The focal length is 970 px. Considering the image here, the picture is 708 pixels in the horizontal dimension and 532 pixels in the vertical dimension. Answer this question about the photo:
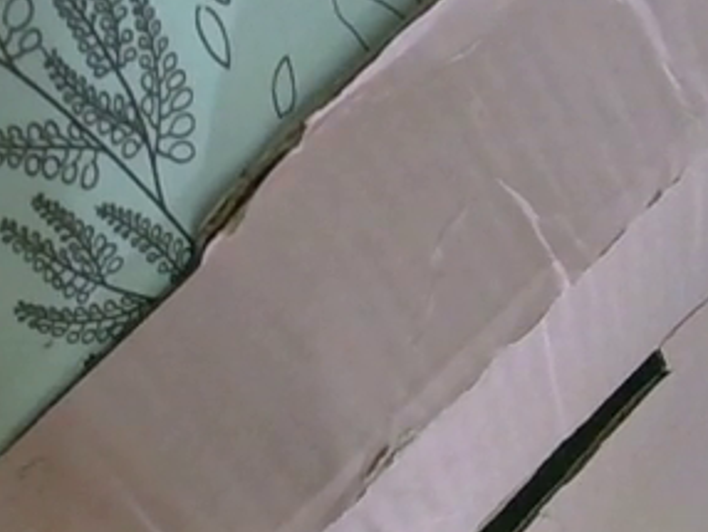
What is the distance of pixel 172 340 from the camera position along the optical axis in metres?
0.09

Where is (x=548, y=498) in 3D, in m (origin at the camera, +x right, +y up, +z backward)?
(0.028, -0.034, -0.140)

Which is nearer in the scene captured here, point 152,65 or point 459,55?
point 152,65

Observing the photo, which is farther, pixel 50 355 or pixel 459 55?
pixel 459 55

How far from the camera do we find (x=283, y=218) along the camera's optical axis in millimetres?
94

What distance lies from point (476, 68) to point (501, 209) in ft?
0.05

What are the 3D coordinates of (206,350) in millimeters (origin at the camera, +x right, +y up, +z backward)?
(-14, -8, -90)

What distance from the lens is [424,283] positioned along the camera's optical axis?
10.2cm

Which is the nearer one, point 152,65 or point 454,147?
point 152,65

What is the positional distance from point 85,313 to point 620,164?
0.06 meters

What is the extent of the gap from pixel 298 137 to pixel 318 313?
0.02 meters

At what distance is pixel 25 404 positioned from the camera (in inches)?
3.19

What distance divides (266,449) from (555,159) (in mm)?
46

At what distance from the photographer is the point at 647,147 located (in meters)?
0.12

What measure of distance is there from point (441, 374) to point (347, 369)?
0.01 m

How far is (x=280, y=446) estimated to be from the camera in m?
0.09

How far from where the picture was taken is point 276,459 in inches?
3.71

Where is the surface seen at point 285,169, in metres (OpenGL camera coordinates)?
(-0.007, 0.009, -0.094)

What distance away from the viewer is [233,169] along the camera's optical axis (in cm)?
9.2

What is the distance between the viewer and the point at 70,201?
0.08 meters
